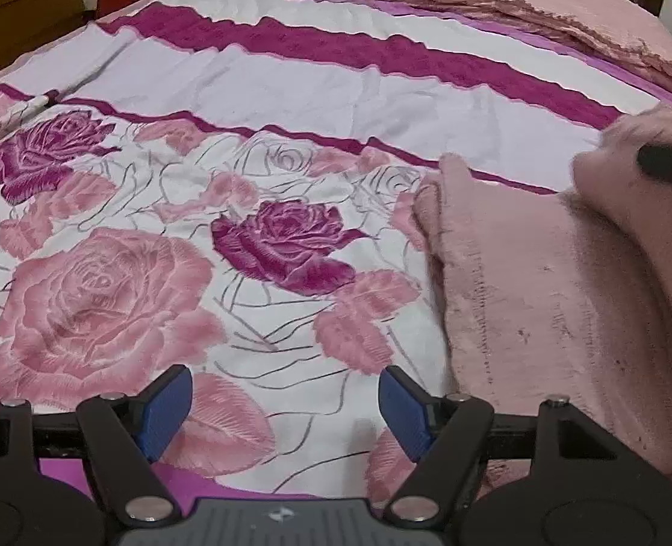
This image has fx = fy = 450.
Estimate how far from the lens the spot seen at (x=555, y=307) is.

It's 23.2 cm away.

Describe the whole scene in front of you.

A bed is spread with a white cover printed with pink and purple roses, with white and magenta stripes farther back. Soft, dusty pink folded fabric lies on the right side. The black gripper with blue pads is open along the bottom of the view, and nothing is held between its fingers.

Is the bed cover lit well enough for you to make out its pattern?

Yes, the lighting is bright enough to see the pattern clearly.

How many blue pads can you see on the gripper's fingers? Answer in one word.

Two

